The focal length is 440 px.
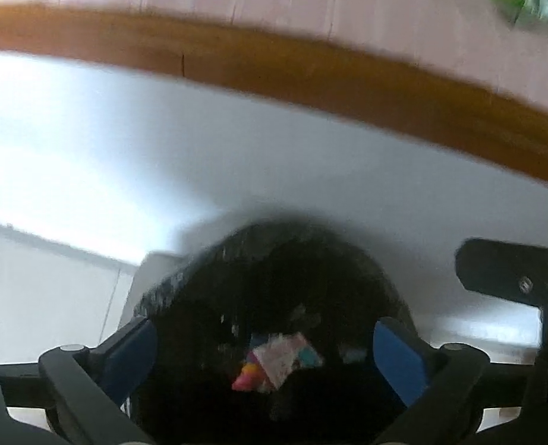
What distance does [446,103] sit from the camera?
20.1 centimetres

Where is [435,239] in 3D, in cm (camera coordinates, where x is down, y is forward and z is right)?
(1.7, 43.0, 16.4)

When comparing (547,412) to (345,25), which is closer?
(547,412)

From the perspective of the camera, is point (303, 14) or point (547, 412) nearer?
point (547, 412)

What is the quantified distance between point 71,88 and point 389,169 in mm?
249

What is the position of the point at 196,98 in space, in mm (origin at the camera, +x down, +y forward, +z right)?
(-83, 285, -52)

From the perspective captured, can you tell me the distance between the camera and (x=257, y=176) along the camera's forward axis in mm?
386

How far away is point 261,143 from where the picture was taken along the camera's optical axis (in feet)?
1.084

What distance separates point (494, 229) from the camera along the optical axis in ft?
1.246

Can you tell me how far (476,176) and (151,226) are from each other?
0.404 metres

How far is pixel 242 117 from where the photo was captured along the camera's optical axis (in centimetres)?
30.0

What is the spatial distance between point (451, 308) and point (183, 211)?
43.5cm

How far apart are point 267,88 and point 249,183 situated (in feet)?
0.532

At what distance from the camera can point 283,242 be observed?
1.379ft

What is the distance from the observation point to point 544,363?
0.082 meters

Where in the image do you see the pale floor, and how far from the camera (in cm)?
(32, 283), 74.1 cm

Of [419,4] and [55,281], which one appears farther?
[55,281]

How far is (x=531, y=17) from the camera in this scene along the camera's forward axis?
0.212m
